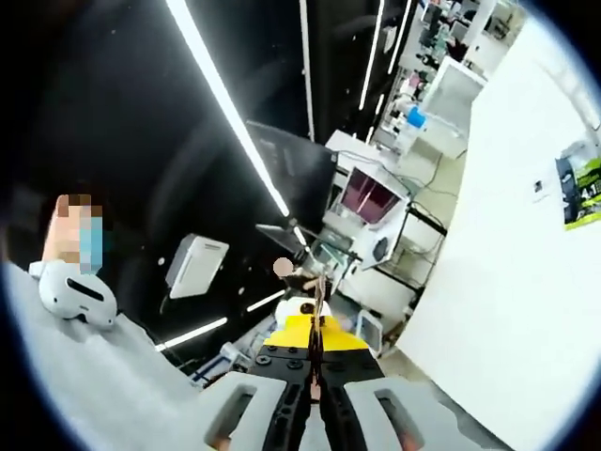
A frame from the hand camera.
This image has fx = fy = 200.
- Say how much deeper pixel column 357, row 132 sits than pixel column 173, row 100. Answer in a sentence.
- Along the viewing axis, pixel column 357, row 132 lies beyond pixel column 173, row 100 by 13.1 feet.
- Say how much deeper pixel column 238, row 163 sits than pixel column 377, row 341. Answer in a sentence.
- Along the viewing axis, pixel column 238, row 163 lies beyond pixel column 377, row 341 by 3.9 feet.
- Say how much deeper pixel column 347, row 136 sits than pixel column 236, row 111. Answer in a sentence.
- Along the viewing axis, pixel column 347, row 136 lies beyond pixel column 236, row 111 by 9.2 feet.
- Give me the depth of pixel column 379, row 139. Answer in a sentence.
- The distance between the lens and pixel column 379, row 139 is 16.1 feet.
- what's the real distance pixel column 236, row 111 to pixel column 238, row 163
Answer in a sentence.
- A straight line from pixel column 236, row 111 to pixel column 238, row 163 would be 3.0 feet long.
